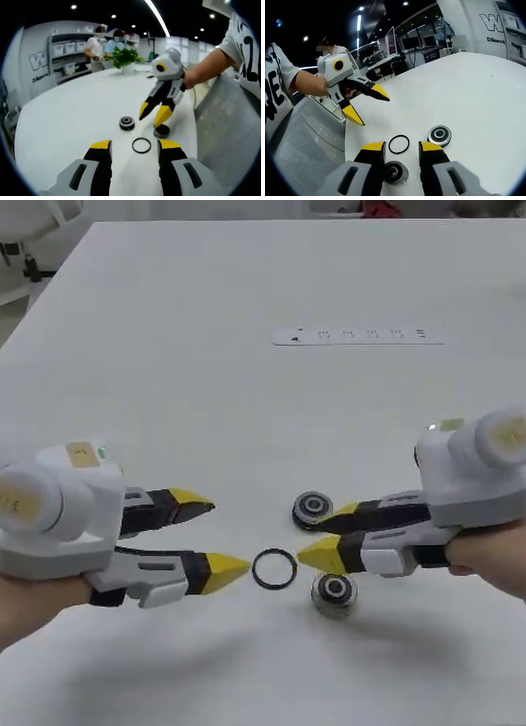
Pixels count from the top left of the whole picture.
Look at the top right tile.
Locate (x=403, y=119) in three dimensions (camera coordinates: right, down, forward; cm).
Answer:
(2.1, 5.4, 23.0)

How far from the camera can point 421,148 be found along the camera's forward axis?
0.084 metres

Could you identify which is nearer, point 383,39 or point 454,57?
point 454,57

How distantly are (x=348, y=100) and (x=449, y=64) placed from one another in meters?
0.573

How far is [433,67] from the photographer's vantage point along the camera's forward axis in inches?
19.87

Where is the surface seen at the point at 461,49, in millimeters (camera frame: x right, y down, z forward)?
(1468, -1085, 1448)

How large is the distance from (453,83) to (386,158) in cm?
31.5

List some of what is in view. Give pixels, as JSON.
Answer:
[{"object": "loose black rubber ring", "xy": [398, 144]}]

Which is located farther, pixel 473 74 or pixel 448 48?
pixel 448 48

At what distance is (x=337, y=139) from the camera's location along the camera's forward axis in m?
0.227

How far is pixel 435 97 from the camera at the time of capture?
0.258 meters

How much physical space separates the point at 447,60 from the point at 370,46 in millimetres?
4571

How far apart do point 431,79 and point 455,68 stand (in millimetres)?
191

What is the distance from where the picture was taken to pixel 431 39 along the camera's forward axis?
2345mm

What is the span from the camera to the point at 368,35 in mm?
800

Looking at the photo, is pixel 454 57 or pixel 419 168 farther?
pixel 454 57

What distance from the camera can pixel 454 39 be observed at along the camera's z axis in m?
1.611

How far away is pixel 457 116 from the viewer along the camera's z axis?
169mm
